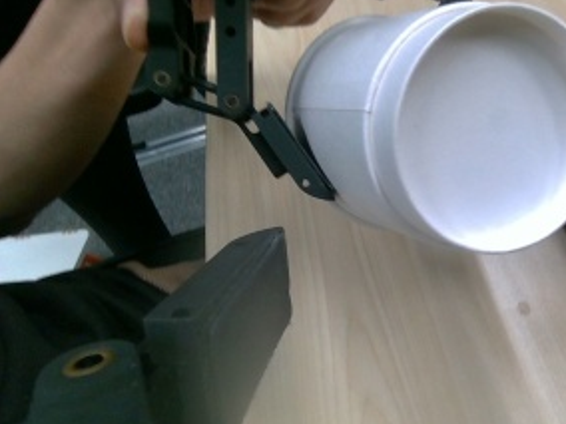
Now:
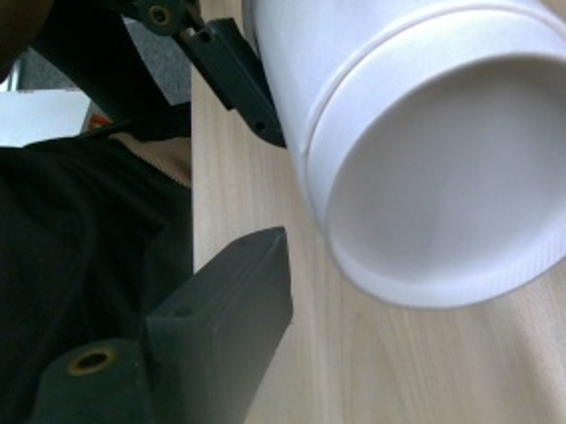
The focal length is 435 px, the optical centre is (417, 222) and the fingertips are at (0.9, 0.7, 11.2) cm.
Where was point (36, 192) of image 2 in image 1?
[50, 319]
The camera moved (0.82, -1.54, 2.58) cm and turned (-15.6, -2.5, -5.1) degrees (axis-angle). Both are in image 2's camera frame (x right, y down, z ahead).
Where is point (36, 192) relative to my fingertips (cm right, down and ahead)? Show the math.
In image 1: (50, 319)
Lens distortion: small
Without the rotation = (50, 319) rotated by (15.6, 2.5, 5.1) degrees = (84, 167)
Parallax in x = 84 - 36 = 48 px
Pixels from centre = 84 - 417 = -333 px
Depth = (focal length * move right - pixels from centre * move ahead) / parallax = (435 * 0.82 - (-333) * 2.58) / 48 = (356.7 - (-859.14)) / 48 = 1215.84 / 48 = 25.3 cm
Right of the camera ≈ -22.4 cm
Down from the camera ≈ -1.8 cm
From the fingertips = (right, down, depth) - fingertips = (-22.4, -1.8, 25.3) - (0.9, 0.7, 11.2) = (-23.3, -2.5, 14.1) cm
Would the fingertips close on that exact spot? no
